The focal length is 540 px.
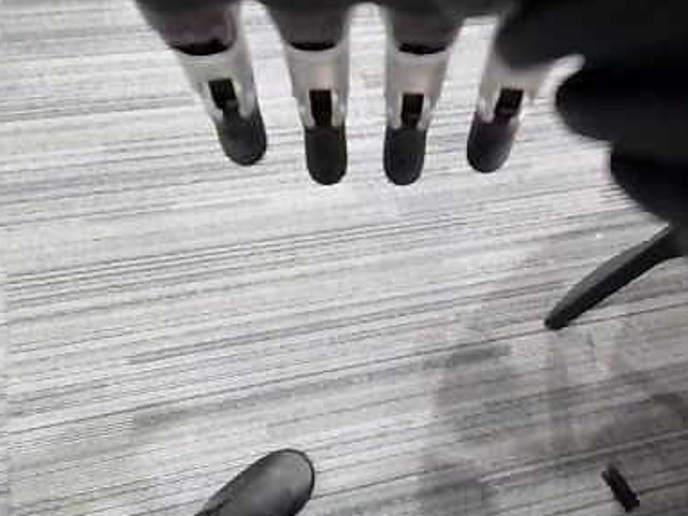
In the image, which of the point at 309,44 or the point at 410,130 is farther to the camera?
the point at 410,130

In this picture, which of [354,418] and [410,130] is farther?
[354,418]

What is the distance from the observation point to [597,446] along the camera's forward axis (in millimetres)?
528

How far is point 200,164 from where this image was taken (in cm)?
65.7

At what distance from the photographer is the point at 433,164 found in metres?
0.67

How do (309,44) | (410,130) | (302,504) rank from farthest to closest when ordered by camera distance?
(302,504)
(410,130)
(309,44)

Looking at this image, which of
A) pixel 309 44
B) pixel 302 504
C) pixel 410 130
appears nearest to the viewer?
pixel 309 44

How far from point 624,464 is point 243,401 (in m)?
0.39

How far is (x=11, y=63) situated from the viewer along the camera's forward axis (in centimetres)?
70.4

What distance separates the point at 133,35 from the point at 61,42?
85 mm

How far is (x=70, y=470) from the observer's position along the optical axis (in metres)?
0.52

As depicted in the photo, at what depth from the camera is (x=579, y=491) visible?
51.0 centimetres

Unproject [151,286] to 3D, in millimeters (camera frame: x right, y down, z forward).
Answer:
(-202, 32, 590)

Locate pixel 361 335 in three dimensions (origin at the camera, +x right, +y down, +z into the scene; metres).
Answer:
(0.020, 0.083, 0.574)

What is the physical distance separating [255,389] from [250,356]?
34 millimetres

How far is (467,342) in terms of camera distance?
573 millimetres

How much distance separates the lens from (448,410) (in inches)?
21.32

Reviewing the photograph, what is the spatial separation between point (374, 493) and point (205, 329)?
0.783 ft

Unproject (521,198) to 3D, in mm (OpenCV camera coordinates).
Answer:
(217, -72, 655)

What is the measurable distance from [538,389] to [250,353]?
304mm

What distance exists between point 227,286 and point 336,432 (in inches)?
7.66

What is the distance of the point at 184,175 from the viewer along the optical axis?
25.57 inches
